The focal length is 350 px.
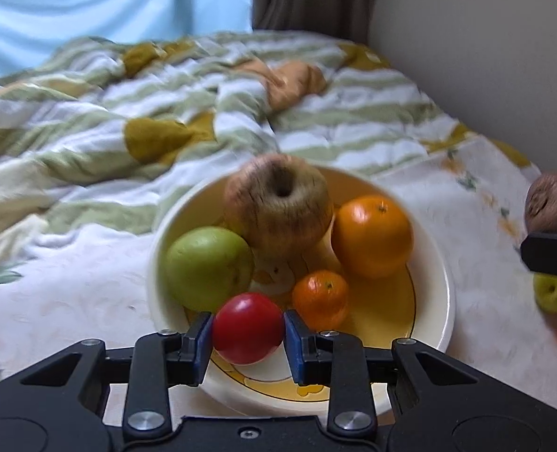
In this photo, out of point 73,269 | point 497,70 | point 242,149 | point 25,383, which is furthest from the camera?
point 497,70

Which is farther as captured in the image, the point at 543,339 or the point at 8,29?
the point at 8,29

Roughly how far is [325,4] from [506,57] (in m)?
0.749

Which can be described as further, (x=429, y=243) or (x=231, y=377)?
(x=429, y=243)

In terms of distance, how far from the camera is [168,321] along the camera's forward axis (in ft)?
0.593

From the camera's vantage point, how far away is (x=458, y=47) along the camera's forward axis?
2.741 feet

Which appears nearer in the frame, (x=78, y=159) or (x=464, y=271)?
(x=464, y=271)

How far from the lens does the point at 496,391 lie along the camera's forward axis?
0.064 meters

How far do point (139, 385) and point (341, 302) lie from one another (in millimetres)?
145

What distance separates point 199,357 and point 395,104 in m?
0.815

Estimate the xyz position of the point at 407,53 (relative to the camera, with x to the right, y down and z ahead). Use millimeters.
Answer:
(452, -593, 1049)

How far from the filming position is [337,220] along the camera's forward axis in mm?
228

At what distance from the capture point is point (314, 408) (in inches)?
6.35

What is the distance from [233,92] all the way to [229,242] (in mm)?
544

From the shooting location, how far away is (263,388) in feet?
0.605

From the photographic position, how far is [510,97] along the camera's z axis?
731mm

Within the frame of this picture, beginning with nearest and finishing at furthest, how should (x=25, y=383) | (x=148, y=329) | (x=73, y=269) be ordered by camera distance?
(x=25, y=383), (x=148, y=329), (x=73, y=269)

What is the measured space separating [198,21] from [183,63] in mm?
515

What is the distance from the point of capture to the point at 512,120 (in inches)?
29.56

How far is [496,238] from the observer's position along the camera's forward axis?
0.292m

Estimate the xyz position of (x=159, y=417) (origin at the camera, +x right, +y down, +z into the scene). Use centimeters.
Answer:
(-2.3, 3.8, 5.9)

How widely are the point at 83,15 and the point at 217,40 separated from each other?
1.832 feet

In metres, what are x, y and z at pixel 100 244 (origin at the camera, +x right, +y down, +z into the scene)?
(-0.245, 0.024, 0.440)
